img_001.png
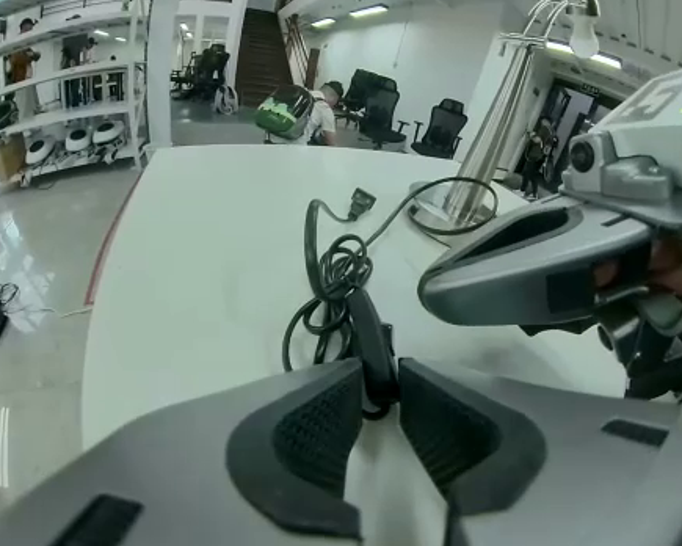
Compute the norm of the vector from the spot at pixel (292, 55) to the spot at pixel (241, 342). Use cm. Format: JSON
{"answer_cm": 550.3}
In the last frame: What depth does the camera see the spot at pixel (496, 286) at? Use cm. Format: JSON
{"answer_cm": 8.3}
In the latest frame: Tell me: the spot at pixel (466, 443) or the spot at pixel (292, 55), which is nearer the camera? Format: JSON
{"answer": "spot at pixel (466, 443)"}
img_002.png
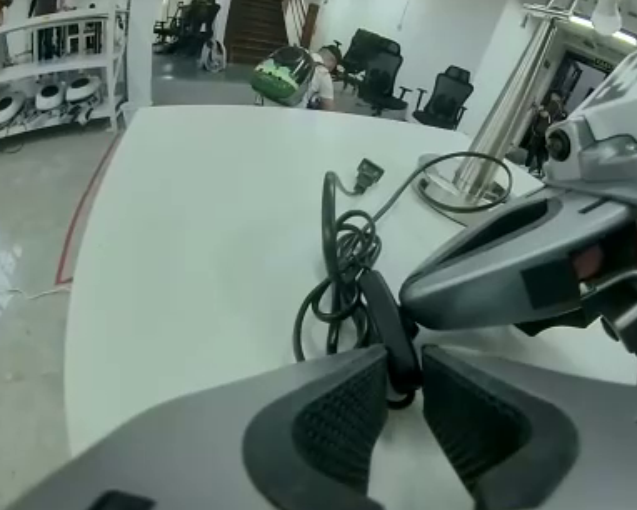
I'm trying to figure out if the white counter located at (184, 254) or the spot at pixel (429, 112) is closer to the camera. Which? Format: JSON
{"answer": "white counter located at (184, 254)"}
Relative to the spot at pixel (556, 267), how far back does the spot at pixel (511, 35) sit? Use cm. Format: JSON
{"answer_cm": 185.3}
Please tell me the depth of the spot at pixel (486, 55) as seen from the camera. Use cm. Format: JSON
{"answer_cm": 210.5}
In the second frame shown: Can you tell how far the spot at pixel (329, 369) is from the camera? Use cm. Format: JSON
{"answer_cm": 8.5}
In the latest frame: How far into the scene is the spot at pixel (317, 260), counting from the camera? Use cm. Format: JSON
{"answer_cm": 17.4}
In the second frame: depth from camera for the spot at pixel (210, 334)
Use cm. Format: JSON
{"answer_cm": 12.7}
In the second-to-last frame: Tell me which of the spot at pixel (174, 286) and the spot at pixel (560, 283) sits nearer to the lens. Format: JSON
{"answer": "spot at pixel (560, 283)"}
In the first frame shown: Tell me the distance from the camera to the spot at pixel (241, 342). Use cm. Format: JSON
{"answer_cm": 13.1}
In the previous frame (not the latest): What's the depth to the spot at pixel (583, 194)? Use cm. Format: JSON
{"answer_cm": 8.4}
